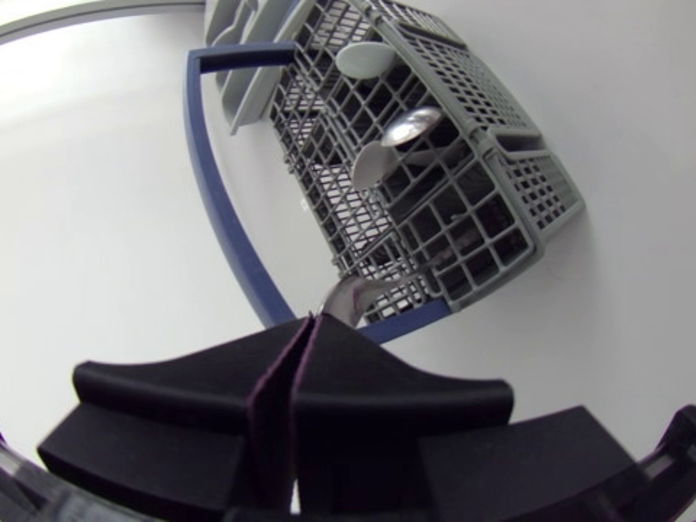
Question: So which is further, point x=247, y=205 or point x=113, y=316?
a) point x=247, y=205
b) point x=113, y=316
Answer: a

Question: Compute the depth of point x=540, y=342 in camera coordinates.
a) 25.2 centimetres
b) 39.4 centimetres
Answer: a

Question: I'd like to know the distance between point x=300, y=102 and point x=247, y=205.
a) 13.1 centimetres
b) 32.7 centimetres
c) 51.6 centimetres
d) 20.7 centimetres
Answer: c

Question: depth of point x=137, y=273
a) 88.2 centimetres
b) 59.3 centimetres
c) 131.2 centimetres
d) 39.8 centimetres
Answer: b

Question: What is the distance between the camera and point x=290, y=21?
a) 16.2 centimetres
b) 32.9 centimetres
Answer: b

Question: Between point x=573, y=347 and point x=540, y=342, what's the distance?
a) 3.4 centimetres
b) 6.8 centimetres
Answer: a

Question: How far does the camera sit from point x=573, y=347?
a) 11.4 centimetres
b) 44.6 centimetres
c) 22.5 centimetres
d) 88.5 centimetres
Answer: c

